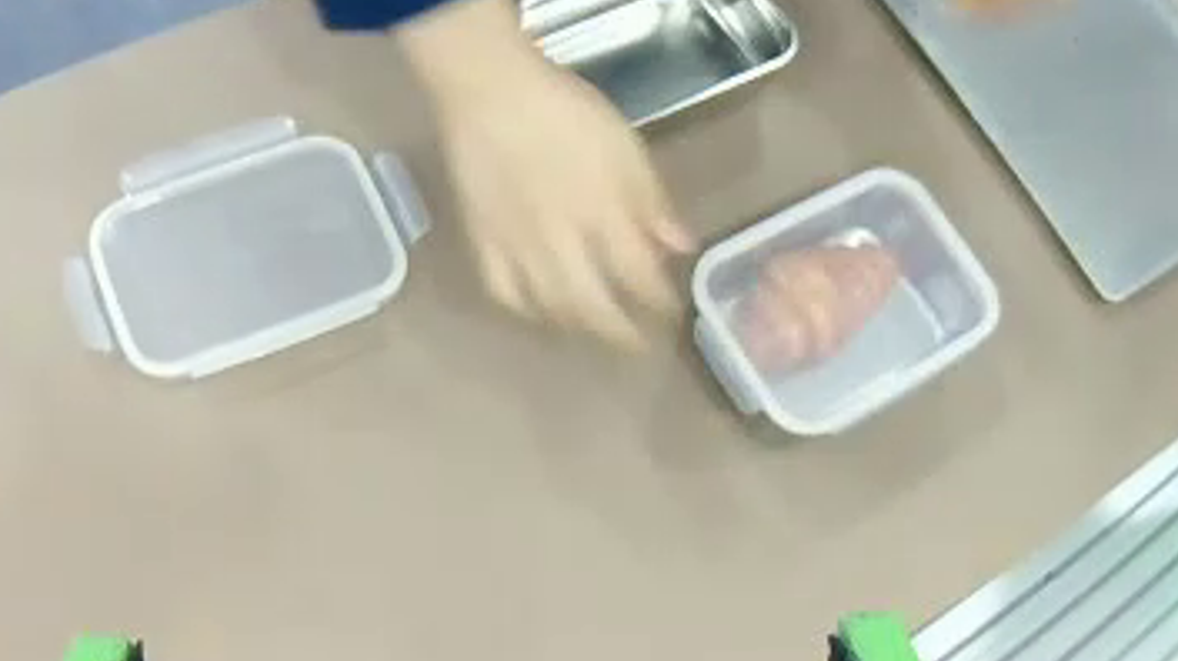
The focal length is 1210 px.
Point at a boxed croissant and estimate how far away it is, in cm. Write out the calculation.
Pixel: (842, 302)
Edge pixels: (785, 212), (894, 400)
Span in the image = √((894 - 785)² + (400 - 212)²) = 217 px
True span ≈ 13.9 cm
Distance from the camera = focal length × true span / span in the image = 1210 × 13.9 / 217 = 77.5 cm
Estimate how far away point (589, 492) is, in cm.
72.3
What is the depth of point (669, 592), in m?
0.703
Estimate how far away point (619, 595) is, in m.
0.698
